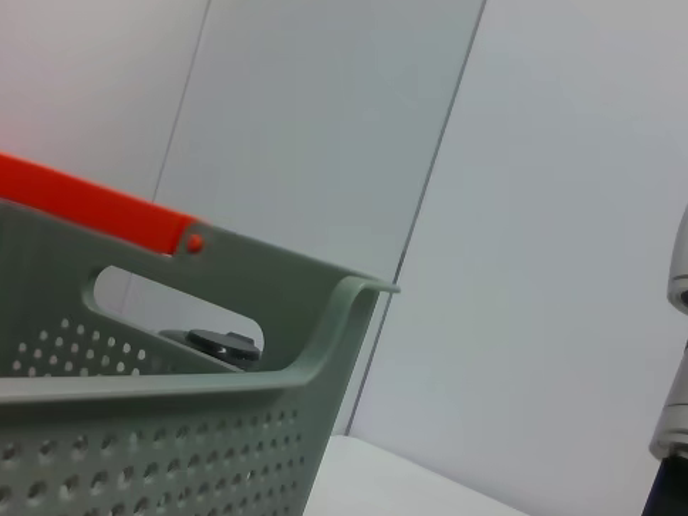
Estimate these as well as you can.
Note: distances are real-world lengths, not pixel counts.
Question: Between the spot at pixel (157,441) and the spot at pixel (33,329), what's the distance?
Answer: 242 millimeters

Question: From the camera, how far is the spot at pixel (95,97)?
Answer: 514 millimeters

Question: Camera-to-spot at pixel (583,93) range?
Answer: 853 millimeters

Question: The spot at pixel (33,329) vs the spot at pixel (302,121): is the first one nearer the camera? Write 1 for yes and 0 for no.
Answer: 1

